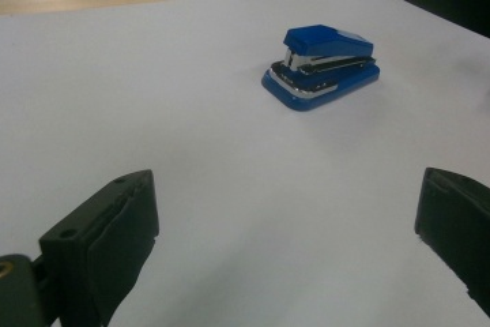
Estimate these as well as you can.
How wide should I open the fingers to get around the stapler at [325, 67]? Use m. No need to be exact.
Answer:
0.07 m
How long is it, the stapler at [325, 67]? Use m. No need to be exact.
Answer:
0.11 m end to end.
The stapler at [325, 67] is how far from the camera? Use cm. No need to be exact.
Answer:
Somewhere near 27 cm.
